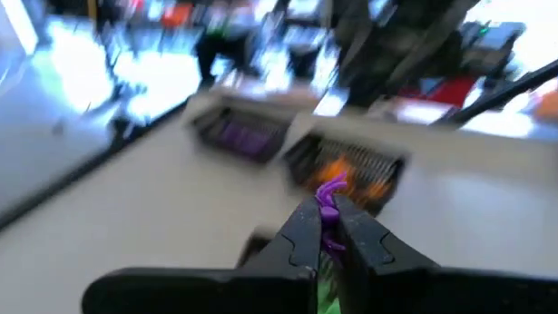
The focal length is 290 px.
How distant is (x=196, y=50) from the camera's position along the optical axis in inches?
97.99

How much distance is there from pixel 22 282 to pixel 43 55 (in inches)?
173.43

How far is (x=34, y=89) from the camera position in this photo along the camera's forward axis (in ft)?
9.817

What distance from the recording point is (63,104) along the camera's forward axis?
2.715m

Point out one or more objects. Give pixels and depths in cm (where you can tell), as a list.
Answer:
- small purple trinket [329,194]
- purple-filled basket [240,136]: 50.5 cm
- orange-filled basket [348,170]: 43.9 cm

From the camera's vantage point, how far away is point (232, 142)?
19.29 inches

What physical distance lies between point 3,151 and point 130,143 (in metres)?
2.290

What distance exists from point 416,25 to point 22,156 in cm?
259.1

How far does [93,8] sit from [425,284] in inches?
95.69

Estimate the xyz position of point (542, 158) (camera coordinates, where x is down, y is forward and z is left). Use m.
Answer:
(0.002, 0.492, -0.452)

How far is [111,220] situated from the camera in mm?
379

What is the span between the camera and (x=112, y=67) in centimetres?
297.6

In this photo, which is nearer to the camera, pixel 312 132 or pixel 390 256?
pixel 390 256

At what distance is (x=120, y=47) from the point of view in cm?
304.0

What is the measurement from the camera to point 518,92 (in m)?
0.439

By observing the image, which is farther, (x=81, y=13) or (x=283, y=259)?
(x=81, y=13)

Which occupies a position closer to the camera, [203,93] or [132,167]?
[132,167]

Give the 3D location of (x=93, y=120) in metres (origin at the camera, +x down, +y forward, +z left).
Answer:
(-0.308, 2.472, 1.550)
